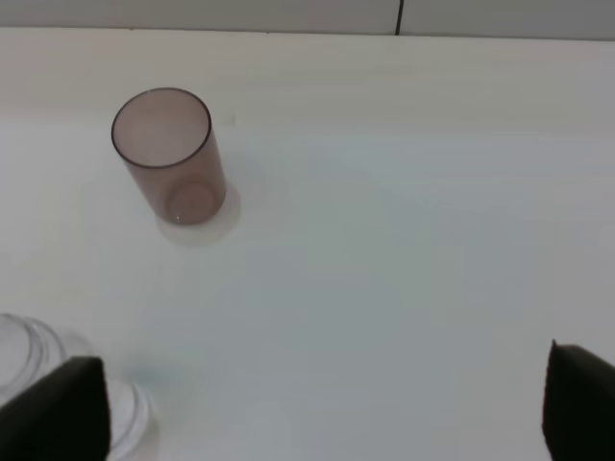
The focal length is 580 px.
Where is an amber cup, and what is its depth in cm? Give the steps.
Position in the image: (163, 138)
Opposite edges: (140, 94), (214, 214)
Apparent size = √((214 - 140)² + (214 - 94)²) = 141 px
Real size ≈ 11.1 cm
Distance = focal length × real size / apparent size = 580 × 11.1 / 141 = 45.7 cm
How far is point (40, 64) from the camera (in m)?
0.58
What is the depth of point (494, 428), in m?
0.41
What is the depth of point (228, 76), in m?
0.57
